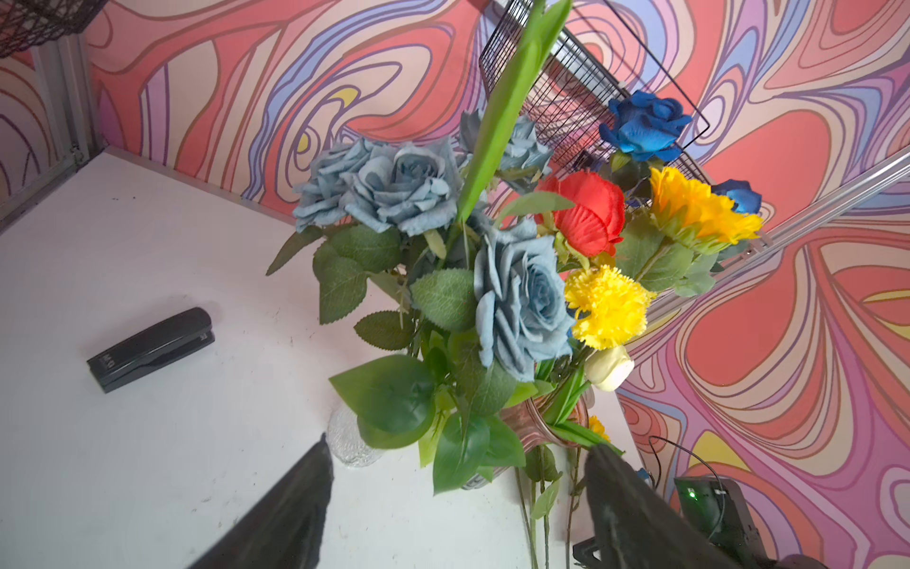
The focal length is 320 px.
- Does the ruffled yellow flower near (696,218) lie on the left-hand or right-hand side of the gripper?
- Right.
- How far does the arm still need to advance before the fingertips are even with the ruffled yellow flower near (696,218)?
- Roughly 15.9 cm.
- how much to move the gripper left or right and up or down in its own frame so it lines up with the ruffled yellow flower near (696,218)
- 17.2 cm right and 2.2 cm up.
